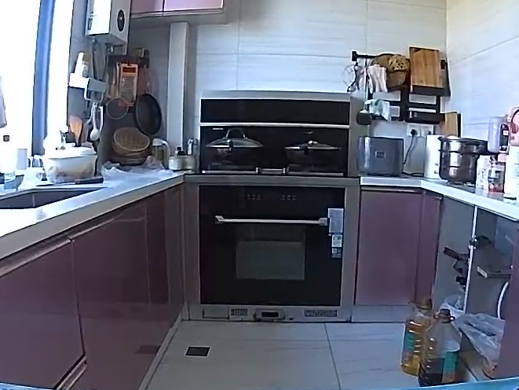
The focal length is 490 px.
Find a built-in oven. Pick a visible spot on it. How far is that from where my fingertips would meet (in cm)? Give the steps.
Where the fingertips would meet: pixel (310, 381), depth ≈ 13.1 cm
Built-in oven: pixel (273, 245), depth ≈ 250.7 cm
Forward = object depth - fingertip depth = 250.7 - 13.1 = 237.6 cm
Right of the fingertips ≈ -19.6 cm
Down from the fingertips ≈ -8.1 cm
Straight-line distance = √(forward² + right² + down²) = √(237.6² + (-19.6)² + (-8.1)²) = 238.5 cm
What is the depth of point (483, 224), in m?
1.791
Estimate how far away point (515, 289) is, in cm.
146.6
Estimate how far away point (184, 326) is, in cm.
247.0
